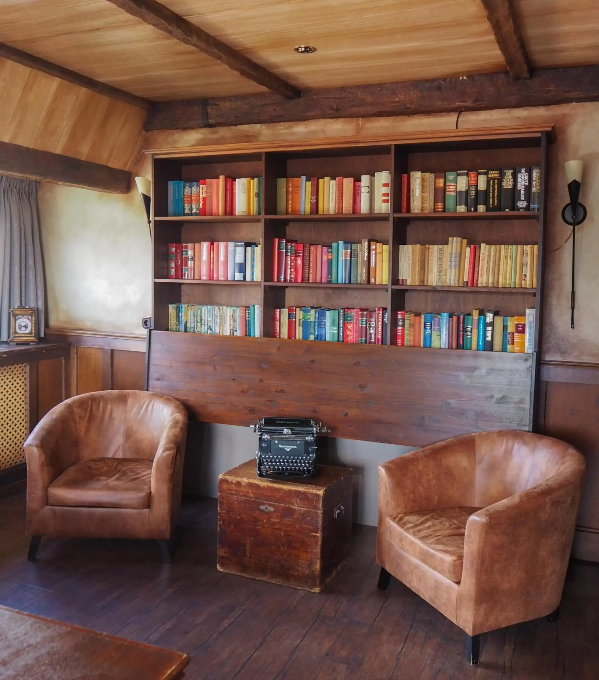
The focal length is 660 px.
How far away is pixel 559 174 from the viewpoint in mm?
3426

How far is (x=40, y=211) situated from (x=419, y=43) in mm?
3001

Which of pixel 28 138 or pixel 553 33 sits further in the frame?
pixel 28 138

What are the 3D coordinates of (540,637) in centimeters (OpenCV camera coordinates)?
(101, 124, 276)

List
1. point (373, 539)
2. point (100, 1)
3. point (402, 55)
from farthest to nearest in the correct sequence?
point (373, 539)
point (402, 55)
point (100, 1)

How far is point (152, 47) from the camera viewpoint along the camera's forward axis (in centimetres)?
311

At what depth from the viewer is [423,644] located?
2689 millimetres

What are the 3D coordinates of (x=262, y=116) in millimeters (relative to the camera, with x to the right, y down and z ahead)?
(-219, -1337, 3945)

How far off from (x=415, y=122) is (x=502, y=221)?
74 cm

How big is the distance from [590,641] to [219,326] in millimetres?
2532

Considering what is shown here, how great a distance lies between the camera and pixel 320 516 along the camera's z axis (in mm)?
3094

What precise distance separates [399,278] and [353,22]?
1.35m

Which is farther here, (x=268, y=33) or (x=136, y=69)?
(x=136, y=69)

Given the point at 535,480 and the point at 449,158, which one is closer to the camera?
the point at 535,480

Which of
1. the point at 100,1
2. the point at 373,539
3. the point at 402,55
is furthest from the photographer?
the point at 373,539

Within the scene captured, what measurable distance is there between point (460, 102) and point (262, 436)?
2.04 meters

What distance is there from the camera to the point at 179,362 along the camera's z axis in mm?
4062

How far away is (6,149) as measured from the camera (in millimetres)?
3650

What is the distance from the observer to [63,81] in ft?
11.9

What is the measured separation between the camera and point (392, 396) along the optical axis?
3559 mm

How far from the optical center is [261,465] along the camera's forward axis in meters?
3.30

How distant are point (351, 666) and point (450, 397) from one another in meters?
1.44

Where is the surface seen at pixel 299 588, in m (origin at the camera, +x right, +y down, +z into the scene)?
(0.00, 1.18, 3.15)
